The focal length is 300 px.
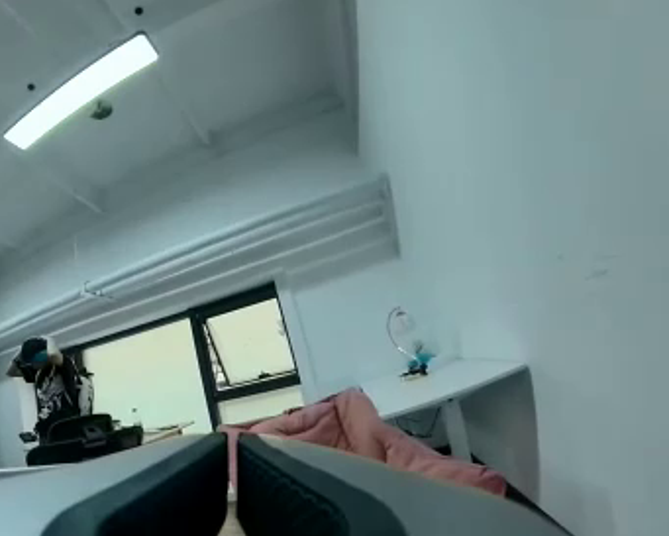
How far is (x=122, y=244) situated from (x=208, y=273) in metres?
0.989

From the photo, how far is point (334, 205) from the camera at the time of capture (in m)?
2.208

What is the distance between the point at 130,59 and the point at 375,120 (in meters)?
1.539

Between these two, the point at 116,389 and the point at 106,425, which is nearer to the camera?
the point at 106,425

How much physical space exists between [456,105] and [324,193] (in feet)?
3.702

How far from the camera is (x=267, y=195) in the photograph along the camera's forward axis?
247.6 cm

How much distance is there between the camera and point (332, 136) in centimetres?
264.5

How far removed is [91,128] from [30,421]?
3382 millimetres

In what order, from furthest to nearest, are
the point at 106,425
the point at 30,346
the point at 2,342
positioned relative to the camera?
the point at 2,342
the point at 30,346
the point at 106,425

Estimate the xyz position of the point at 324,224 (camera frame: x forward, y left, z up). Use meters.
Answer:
(2.481, 0.073, 0.356)

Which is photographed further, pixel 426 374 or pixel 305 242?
pixel 305 242

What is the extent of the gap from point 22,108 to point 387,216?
3126mm

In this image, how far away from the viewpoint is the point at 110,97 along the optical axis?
1747mm

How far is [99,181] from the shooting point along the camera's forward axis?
7.890ft

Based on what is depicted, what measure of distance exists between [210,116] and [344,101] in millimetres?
1257

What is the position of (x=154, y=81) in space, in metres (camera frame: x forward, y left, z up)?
(1.854, 1.314, 1.540)

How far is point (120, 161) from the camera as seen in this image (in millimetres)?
2365

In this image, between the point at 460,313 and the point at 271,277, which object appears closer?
the point at 460,313

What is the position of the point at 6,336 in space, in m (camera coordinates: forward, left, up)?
(1.917, 3.556, -0.740)

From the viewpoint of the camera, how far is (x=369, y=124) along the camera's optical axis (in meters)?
2.033

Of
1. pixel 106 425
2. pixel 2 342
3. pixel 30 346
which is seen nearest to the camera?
pixel 106 425

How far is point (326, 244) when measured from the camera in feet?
8.308

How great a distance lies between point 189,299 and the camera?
8.015ft
